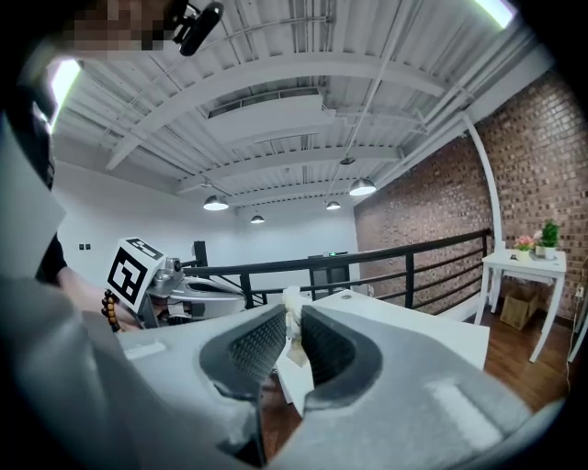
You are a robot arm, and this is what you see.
How much larger is the depth of point (x=197, y=229) than that of point (x=184, y=137) (m)?
Answer: about 2.30m
Depth to point (x=181, y=222), please. Measure in m.
Answer: about 3.28m
Which is closer to the camera if you compare point (x=360, y=131) and point (x=259, y=123)?
Answer: point (x=259, y=123)
